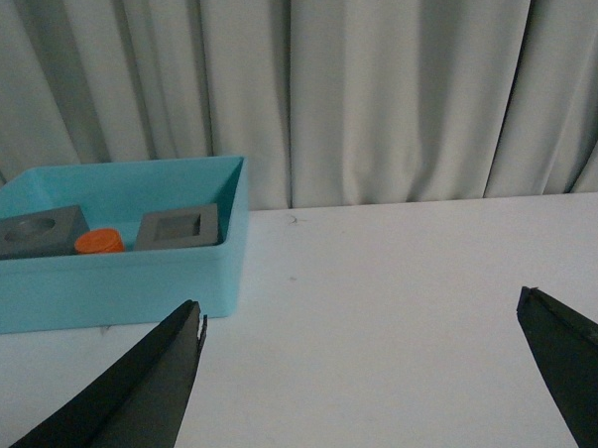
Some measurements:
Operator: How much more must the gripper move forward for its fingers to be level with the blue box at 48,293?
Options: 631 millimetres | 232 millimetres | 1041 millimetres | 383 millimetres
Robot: 232 millimetres
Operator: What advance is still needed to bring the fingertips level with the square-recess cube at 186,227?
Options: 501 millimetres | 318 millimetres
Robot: 318 millimetres
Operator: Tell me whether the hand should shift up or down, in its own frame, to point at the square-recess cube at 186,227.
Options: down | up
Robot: down
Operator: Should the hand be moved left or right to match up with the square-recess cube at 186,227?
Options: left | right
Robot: left
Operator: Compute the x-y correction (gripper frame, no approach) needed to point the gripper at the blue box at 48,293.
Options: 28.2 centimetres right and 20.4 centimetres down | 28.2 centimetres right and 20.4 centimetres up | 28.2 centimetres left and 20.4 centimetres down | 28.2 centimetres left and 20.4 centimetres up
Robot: 28.2 centimetres left and 20.4 centimetres down
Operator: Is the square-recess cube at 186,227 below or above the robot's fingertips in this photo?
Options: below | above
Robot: above
